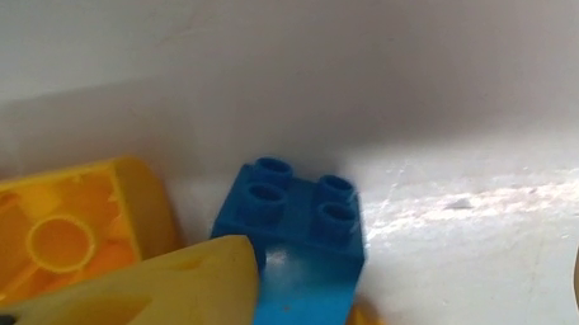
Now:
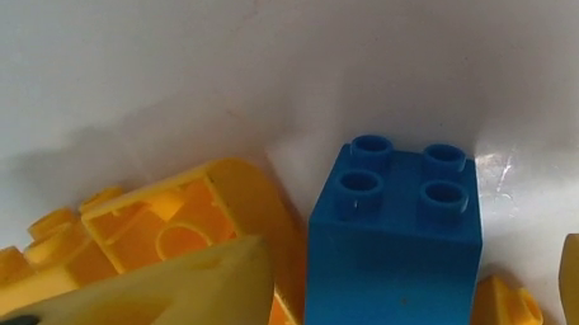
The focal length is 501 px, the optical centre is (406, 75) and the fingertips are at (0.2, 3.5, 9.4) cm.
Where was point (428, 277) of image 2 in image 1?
[315, 283]
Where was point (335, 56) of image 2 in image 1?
[255, 80]
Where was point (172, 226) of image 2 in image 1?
[53, 218]
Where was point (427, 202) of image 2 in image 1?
[324, 218]
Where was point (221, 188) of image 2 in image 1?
[124, 183]
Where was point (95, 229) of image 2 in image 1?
out of view
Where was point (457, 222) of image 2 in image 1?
[346, 239]
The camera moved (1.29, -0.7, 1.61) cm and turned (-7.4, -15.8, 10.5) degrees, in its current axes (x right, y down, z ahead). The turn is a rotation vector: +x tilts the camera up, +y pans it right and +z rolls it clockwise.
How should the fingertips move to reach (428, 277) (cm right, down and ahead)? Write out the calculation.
In image 1: (315, 283)
Lens distortion: small
Corrected for the turn = (315, 283) rotated by (7.4, 15.8, -10.5) degrees = (487, 210)
Shift in y = 210 − 277 = -67 px
Pixels from centre = 210 − 75 = 135 px
Depth = (focal length × move down − pixels from centre × move ahead) / shift = (501 × (-0.7) − 135 × 1.61) / (-67) = (-350.7 − 217.35) / (-67) = -568.05 / (-67) = 8.5 cm
Right of the camera = (x − centre x) × depth / focal length = (428 − 406) × 8.5 / 501 = 0.4 cm
Down from the camera = (y − centre y) × depth / focal length = (277 − 75) × 8.5 / 501 = 3.4 cm
Offset = (right, down, depth) − fingertips = (0.4, 3.4, 8.5) − (0.2, 3.5, 9.4) = (0.2, -0.1, -0.9) cm
Between the fingers? yes
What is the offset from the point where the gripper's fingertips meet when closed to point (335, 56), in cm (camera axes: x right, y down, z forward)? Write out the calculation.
In image 1: (255, 80)
Lens distortion: small
Corrected for the turn = (255, 80) rotated by (7.4, 15.8, -10.5) degrees = (394, 30)
Shift in x = 394 − 335 = 59 px
Pixels from centre = 394 − 406 = -12 px
Depth = (focal length × move right − pixels from centre × move ahead) / shift = (501 × 1.29 − (-12) × 1.61) / 59 = (646.29 − (-19.32)) / 59 = 665.61 / 59 = 11.3 cm
Right of the camera = (x − centre x) × depth / focal length = (335 − 406) × 11.3 / 501 = -1.6 cm
Down from the camera = (y − centre y) × depth / focal length = (56 − 75) × 11.3 / 501 = -0.4 cm
Offset = (right, down, depth) − fingertips = (-1.6, -0.4, 11.3) − (0.2, 3.5, 9.4) = (-1.8, -3.9, 1.9) cm
Between the fingers? no
